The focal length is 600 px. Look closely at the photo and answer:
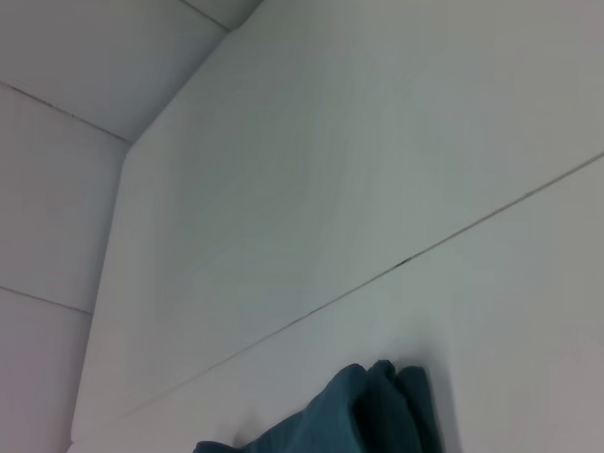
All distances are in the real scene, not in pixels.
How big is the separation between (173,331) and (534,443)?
1.740ft

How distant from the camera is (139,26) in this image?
1.029 metres

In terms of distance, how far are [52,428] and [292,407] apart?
59.5 centimetres

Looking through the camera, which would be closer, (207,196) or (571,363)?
(571,363)

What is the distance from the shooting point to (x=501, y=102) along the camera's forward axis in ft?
1.523

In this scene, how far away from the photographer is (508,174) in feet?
1.420

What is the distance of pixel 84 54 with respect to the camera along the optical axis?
3.558ft

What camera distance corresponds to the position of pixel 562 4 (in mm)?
450

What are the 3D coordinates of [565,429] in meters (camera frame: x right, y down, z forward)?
(0.145, 0.112, 0.336)

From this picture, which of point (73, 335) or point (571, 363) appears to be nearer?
point (571, 363)

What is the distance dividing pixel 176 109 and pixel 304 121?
1.568 ft

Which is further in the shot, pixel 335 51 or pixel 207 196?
pixel 207 196

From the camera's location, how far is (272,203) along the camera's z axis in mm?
698

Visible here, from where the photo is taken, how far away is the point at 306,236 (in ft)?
2.022

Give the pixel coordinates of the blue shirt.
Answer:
[353, 418]

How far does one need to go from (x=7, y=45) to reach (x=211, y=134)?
43.5cm

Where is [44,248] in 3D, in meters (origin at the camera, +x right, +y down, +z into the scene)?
(-0.453, 0.038, 1.083)

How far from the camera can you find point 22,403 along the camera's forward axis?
0.952 meters
